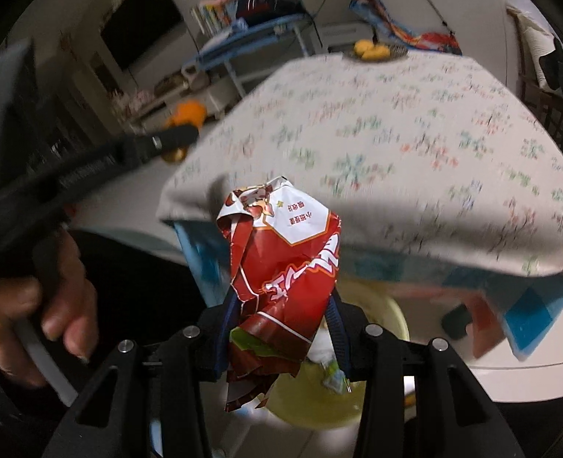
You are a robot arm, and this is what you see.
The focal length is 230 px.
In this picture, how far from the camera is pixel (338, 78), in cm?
32.2 centimeters

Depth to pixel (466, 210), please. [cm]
11.3 centimeters

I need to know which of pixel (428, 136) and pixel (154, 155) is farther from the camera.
pixel (428, 136)

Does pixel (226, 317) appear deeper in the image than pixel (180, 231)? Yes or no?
no

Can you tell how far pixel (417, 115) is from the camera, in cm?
19.2 centimeters

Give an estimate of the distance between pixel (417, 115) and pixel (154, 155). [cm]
24.9 centimeters

